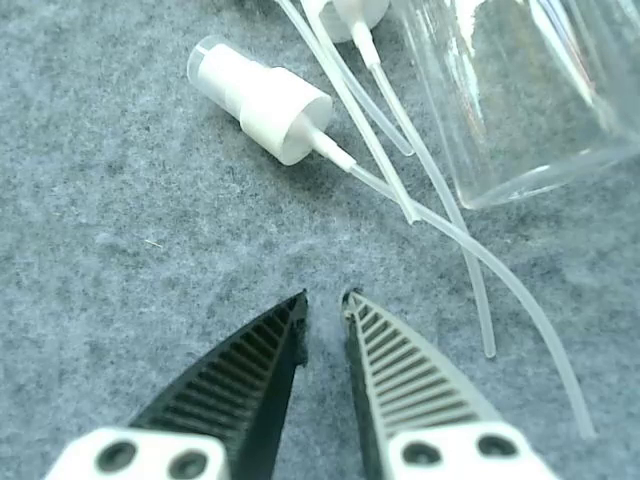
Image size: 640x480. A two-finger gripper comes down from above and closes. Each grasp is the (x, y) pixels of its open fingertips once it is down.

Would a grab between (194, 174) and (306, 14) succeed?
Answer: No

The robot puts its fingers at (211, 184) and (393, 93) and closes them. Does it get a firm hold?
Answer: Yes

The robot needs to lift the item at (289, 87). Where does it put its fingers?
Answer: [[237, 159], [294, 61]]

